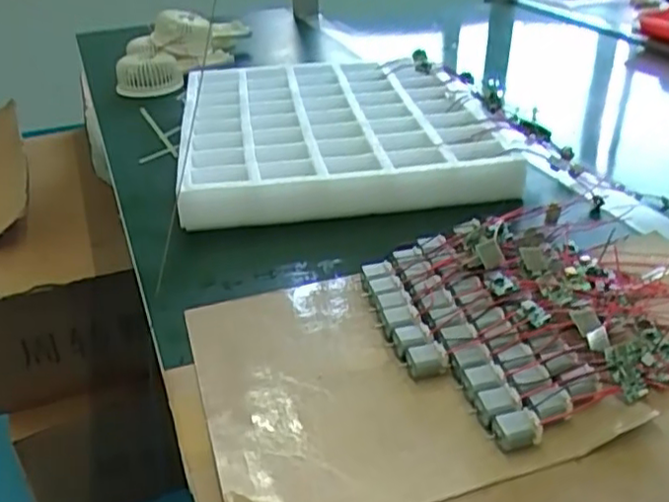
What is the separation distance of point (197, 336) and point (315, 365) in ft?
0.288

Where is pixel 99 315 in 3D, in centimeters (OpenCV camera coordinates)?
(-35.8, 9.8, 100.7)

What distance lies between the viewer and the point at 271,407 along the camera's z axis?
0.402 m

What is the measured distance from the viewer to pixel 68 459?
1155mm

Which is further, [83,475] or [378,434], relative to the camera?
[83,475]

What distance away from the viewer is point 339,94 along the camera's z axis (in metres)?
0.724

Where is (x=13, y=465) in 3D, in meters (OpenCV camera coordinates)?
(-0.555, 0.371, 1.142)

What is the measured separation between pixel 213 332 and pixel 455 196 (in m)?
0.248

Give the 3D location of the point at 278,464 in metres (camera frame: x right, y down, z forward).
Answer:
(-0.031, 0.117, 0.362)

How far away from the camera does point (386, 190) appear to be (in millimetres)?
570

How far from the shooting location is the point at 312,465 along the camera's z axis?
0.358 m

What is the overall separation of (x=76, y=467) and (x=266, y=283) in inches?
33.32

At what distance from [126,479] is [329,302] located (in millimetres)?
880

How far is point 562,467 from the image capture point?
1.156ft

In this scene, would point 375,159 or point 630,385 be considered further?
point 375,159

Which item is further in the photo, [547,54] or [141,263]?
[547,54]

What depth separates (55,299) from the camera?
978mm

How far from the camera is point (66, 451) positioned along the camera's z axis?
114.8cm

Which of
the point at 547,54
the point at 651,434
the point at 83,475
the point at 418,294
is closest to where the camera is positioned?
the point at 651,434

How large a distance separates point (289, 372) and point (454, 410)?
10.9cm

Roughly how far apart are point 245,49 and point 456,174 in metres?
0.554

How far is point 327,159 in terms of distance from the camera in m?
0.595

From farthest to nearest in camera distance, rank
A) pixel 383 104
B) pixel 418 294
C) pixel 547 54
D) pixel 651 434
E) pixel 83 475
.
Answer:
pixel 547 54 > pixel 83 475 > pixel 383 104 > pixel 418 294 > pixel 651 434
